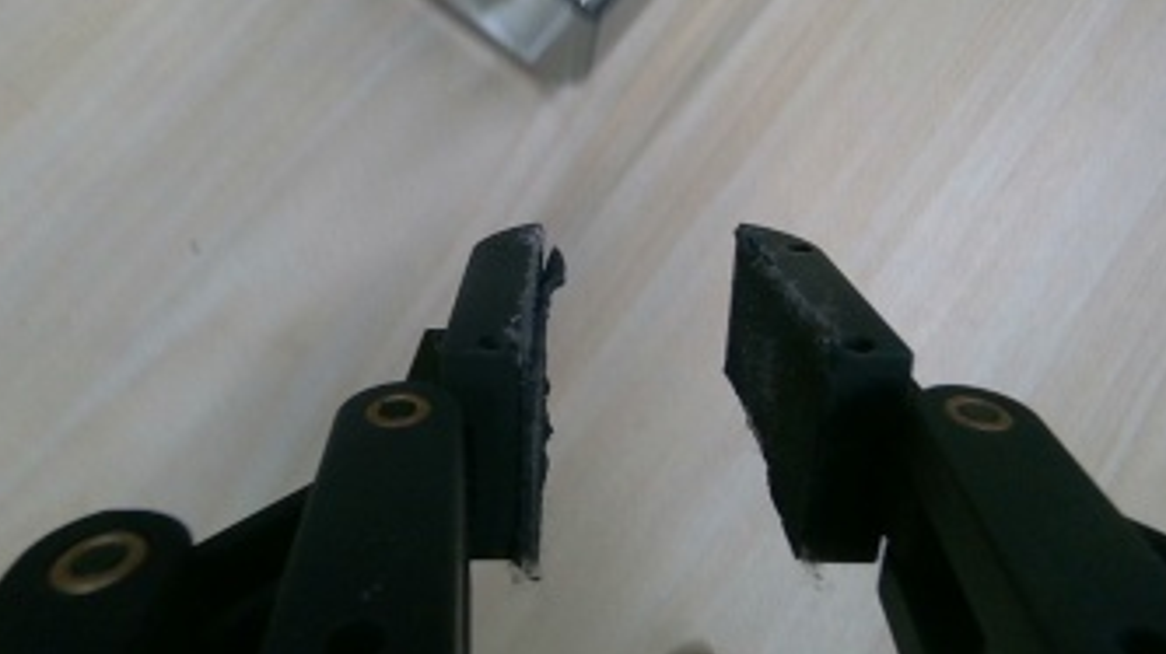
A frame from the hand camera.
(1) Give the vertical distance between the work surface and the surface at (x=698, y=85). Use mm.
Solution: 0
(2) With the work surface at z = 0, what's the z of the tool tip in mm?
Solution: 51
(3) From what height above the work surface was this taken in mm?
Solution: 164
